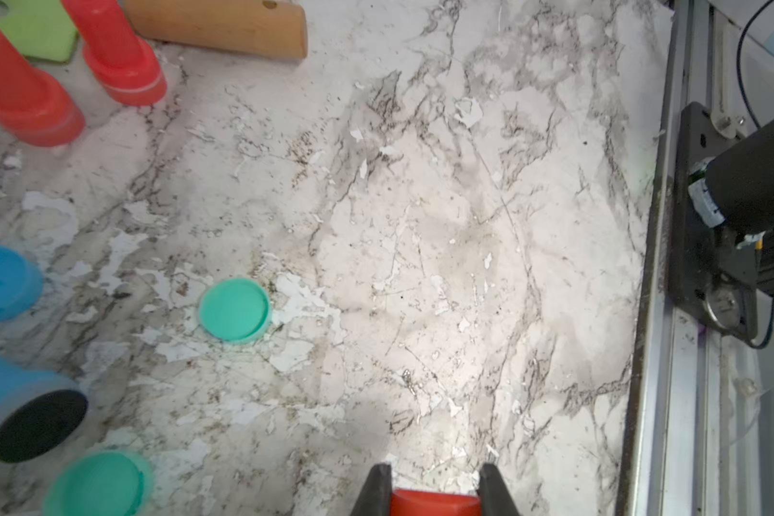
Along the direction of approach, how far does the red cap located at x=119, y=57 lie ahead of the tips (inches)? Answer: ~4.2 inches
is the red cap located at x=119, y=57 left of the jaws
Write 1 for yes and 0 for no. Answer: 1
